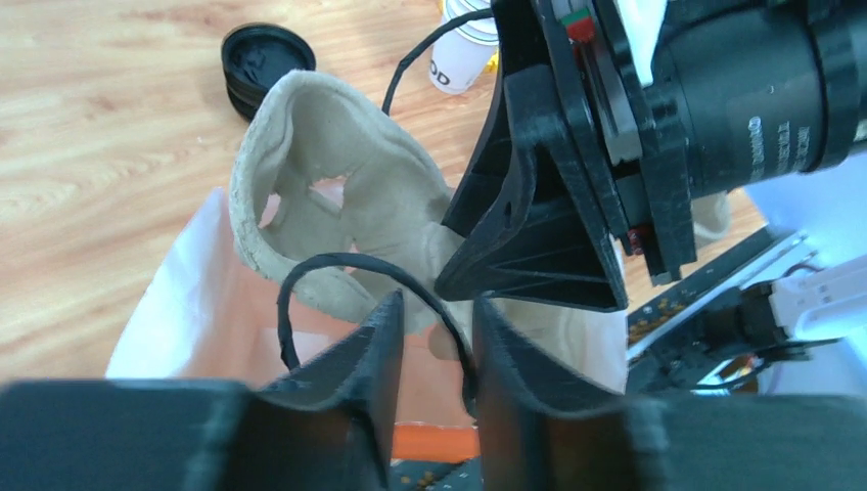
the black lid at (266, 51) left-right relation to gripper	Left
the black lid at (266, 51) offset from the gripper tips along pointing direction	0.379 m
